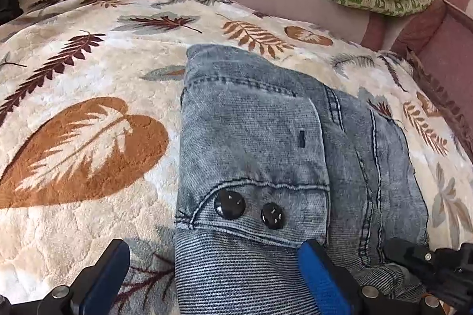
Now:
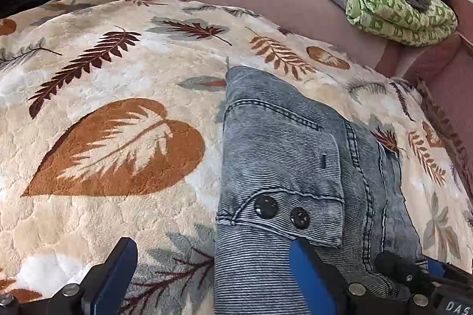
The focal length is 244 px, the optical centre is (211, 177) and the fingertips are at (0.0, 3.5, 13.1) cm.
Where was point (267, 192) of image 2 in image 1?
[231, 186]
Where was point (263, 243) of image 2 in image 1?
[228, 249]
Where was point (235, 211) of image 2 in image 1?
[193, 212]
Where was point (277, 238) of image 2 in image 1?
[245, 242]
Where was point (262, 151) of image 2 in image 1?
[221, 136]
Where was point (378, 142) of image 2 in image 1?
[370, 110]
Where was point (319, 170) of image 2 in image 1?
[297, 150]
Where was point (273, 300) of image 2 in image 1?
out of view
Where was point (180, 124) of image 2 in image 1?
[141, 118]
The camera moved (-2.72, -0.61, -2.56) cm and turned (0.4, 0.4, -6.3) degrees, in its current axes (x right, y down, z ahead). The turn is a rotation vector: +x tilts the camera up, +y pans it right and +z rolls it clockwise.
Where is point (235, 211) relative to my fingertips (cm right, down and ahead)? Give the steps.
Match in image 1: (193, 212)
Lens distortion: small
With the camera's turn undone = (193, 212) rotated by (-0.4, -0.4, 6.3) degrees = (187, 211)
Shift in x = 187 − 235 = -48 px
Pixels from centre = 187 − 211 = -24 px
Depth = (focal length × move right − pixels from centre × move ahead) / shift = (244 × (-2.72) − (-24) × (-2.56)) / (-48) = (-663.68 − 61.44) / (-48) = -725.12 / (-48) = 15.1 cm
Right of the camera = (x − centre x) × depth / focal length = (235 − 211) × 15.1 / 244 = 1.5 cm
Down from the camera = (y − centre y) × depth / focal length = (211 − 177) × 15.1 / 244 = 2.1 cm
From the fingertips = (right, down, depth) − fingertips = (1.5, 2.1, 15.1) − (0.0, 3.5, 13.1) = (1.5, -1.4, 2.0) cm
Is that point where the fingertips would close? no
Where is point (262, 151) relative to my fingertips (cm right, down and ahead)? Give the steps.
Match in image 1: (221, 136)
Lens distortion: small
With the camera's turn undone = (221, 136) rotated by (-0.4, -0.4, 6.3) degrees = (224, 139)
Shift in x = 224 − 262 = -38 px
Pixels from centre = 224 − 211 = 13 px
Depth = (focal length × move right − pixels from centre × move ahead) / shift = (244 × (-2.72) − 13 × (-2.56)) / (-38) = (-663.68 − (-33.28)) / (-38) = -630.4 / (-38) = 16.6 cm
Right of the camera = (x − centre x) × depth / focal length = (262 − 211) × 16.6 / 244 = 3.5 cm
Down from the camera = (y − centre y) × depth / focal length = (151 − 177) × 16.6 / 244 = -1.8 cm
From the fingertips = (right, down, depth) − fingertips = (3.5, -1.8, 16.6) − (0.0, 3.5, 13.1) = (3.5, -5.3, 3.5) cm
Is that point where the fingertips would close? no
